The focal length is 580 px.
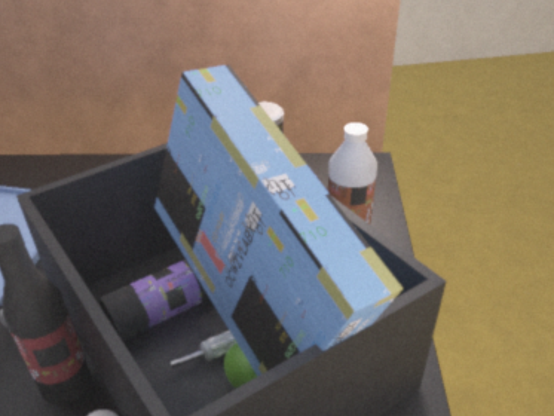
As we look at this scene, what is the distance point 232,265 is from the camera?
58.6 centimetres

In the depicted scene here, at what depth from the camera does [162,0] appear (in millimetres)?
1073

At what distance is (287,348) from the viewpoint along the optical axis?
0.54 m

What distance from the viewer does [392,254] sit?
0.60 meters

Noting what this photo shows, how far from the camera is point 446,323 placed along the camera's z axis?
1803mm

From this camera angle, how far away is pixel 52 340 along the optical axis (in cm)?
58.9

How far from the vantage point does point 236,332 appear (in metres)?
0.62

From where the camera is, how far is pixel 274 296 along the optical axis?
53.5cm
